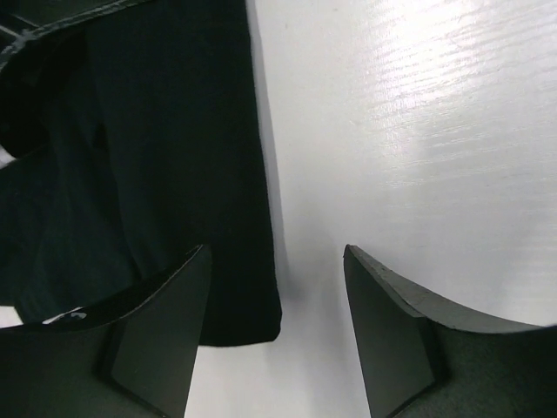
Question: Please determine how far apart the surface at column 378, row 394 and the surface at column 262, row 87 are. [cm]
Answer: 13.8 centimeters

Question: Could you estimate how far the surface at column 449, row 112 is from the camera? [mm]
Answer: 135 millimeters

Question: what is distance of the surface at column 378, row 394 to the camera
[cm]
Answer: 10.3 centimeters

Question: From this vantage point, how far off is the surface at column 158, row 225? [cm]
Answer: 19.0 centimeters

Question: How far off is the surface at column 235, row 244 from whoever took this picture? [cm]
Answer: 18.1 centimeters

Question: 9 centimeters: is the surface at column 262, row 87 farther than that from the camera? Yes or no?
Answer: yes

